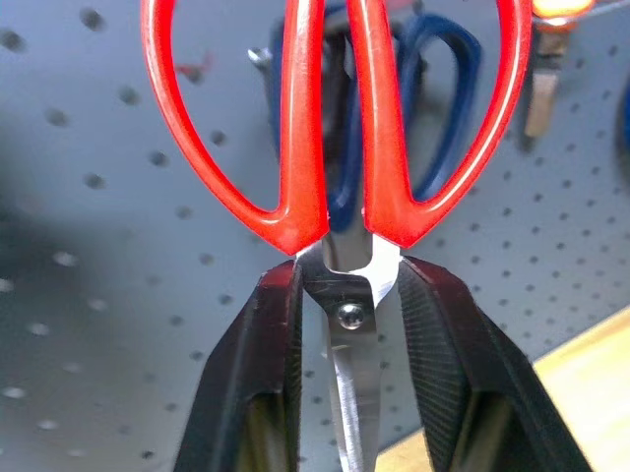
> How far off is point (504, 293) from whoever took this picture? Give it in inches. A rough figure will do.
11 in
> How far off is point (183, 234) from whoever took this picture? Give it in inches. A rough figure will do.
7 in
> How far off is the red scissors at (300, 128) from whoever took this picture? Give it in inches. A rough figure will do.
3 in
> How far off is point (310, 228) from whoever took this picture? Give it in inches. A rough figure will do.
4 in
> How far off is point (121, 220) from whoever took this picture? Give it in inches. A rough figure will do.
6 in
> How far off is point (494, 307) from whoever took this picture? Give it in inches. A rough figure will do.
11 in
